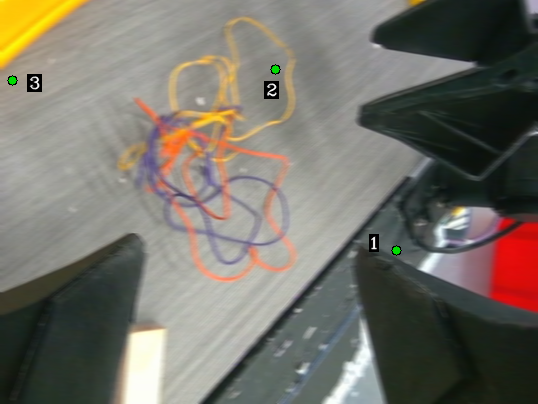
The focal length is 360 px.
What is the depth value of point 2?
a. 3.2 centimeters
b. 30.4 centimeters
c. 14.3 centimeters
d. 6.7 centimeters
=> b
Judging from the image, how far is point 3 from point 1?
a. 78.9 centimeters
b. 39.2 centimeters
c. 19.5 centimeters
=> b
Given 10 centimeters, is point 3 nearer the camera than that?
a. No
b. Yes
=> a
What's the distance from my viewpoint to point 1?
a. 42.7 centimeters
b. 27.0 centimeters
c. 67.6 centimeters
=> a
